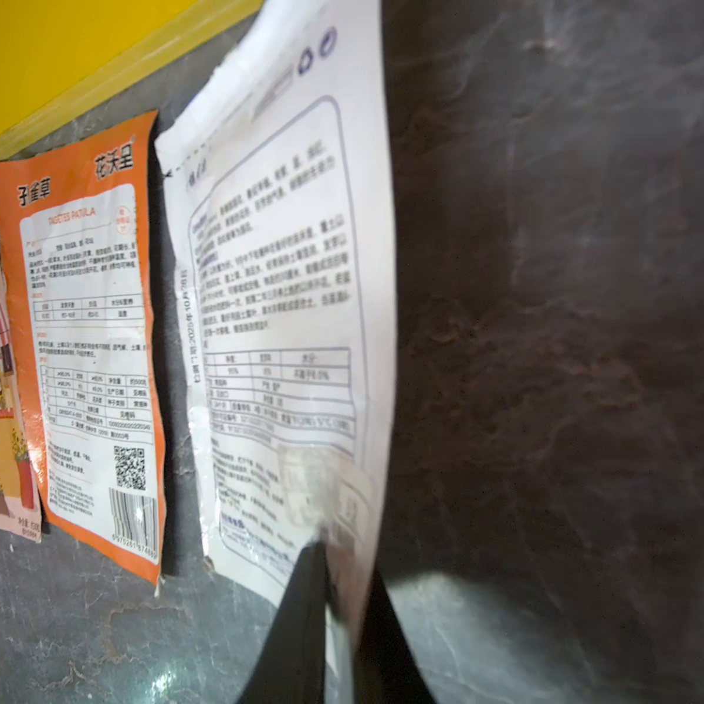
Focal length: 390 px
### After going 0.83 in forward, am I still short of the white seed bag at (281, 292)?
yes

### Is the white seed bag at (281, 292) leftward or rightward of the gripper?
left

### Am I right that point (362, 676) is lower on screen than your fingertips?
yes

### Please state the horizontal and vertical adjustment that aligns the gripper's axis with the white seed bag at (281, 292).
left: 0.5 in, up: 2.1 in

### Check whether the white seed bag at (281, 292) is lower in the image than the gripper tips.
no

